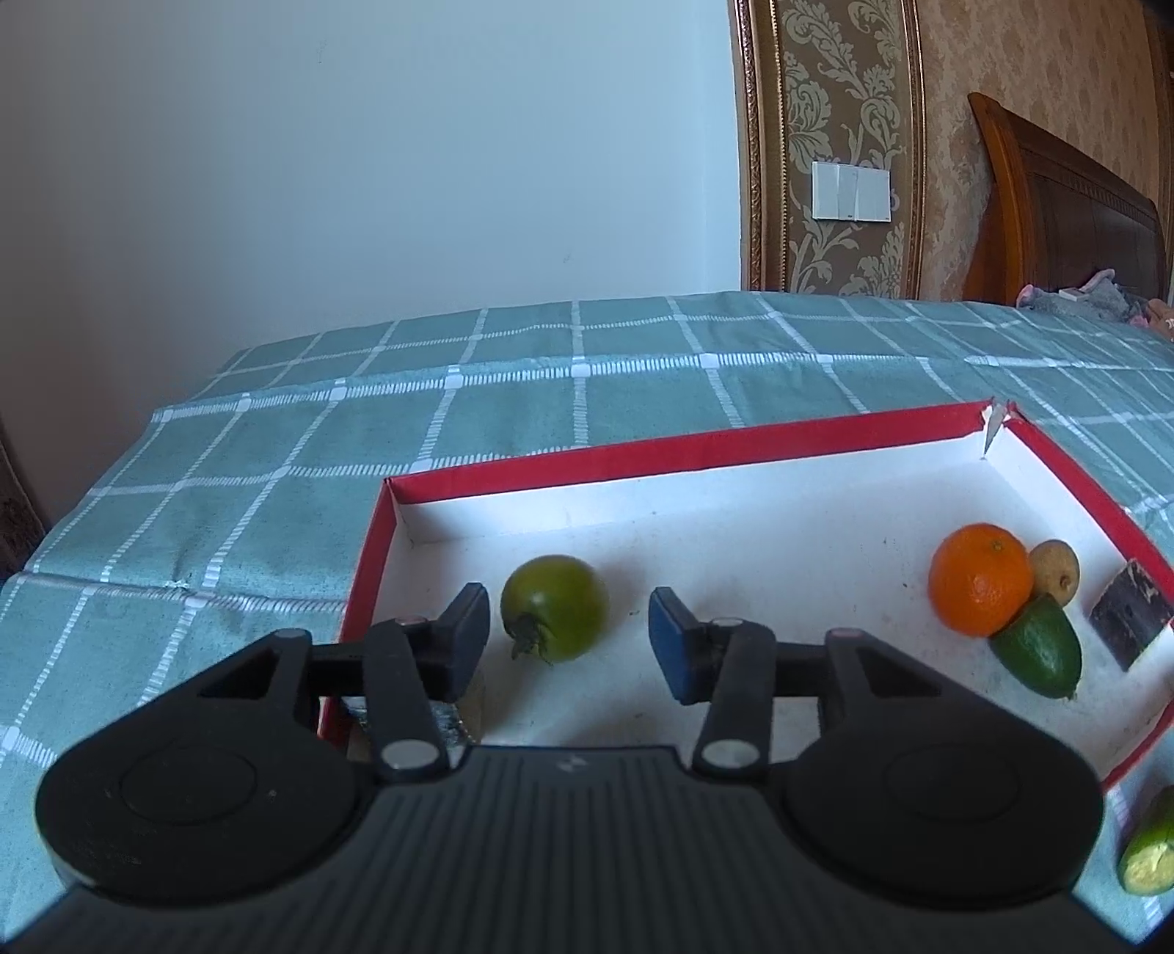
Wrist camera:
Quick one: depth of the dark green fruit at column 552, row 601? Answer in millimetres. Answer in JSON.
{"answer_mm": 158}
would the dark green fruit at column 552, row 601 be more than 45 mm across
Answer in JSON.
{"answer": false}
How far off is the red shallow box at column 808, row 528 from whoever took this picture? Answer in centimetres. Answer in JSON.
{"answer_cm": 21.8}
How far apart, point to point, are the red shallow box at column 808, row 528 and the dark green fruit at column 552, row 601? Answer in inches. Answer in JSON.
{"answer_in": 4.9}
